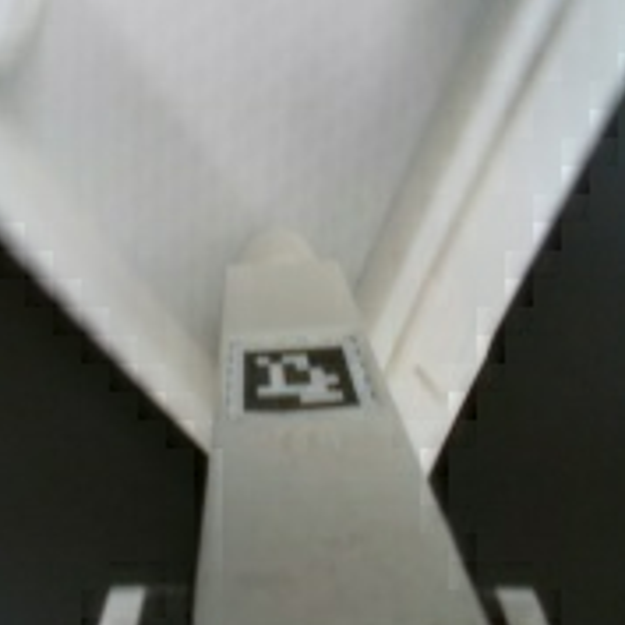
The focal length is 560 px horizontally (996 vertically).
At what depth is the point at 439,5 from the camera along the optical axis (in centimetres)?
17.6

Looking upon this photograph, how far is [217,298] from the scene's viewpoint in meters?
0.179

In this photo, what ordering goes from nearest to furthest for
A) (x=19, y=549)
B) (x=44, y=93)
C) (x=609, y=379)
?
(x=44, y=93), (x=19, y=549), (x=609, y=379)

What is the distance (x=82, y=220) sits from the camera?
168 mm

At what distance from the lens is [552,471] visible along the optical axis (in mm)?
212

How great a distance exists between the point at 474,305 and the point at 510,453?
5.8 cm

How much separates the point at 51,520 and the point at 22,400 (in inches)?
1.01

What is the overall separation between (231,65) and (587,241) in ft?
0.416

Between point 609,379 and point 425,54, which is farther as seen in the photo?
point 609,379

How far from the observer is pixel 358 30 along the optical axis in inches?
6.80

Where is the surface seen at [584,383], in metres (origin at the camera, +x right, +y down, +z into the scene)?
(0.098, 0.014, 0.208)

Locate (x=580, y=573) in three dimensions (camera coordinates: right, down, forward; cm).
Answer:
(10.4, 5.7, 22.2)

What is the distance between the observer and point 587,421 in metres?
0.211

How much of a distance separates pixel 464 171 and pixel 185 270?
8.6 centimetres

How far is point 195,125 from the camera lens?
0.556ft

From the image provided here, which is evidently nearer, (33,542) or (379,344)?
(379,344)

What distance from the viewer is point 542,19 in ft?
0.532

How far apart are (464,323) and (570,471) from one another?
7.7 centimetres

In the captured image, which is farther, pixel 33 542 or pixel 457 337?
pixel 33 542

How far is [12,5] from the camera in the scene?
14.5cm

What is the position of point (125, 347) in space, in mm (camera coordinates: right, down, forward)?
(-55, 6, 163)

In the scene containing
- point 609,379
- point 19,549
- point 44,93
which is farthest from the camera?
point 609,379

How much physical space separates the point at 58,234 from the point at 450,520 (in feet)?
0.478
